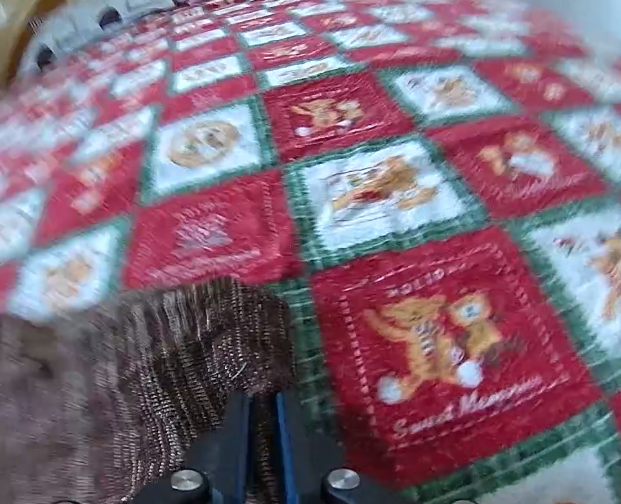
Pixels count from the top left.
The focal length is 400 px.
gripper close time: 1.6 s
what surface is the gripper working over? A patchwork-style holiday fabric printed with teddy bears.
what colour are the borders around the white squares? The borders are green.
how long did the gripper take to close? 1.6 s
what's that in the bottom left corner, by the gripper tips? brown ribbed cloth
Give the depth of the point at pixel (x=188, y=364) relative to the camera. In mm, please. Roughly is fine. Just the number. 127
Guess how far the spot at pixel (x=452, y=245) is from the lens. In mm, please. Roughly is fine. Just the number. 166
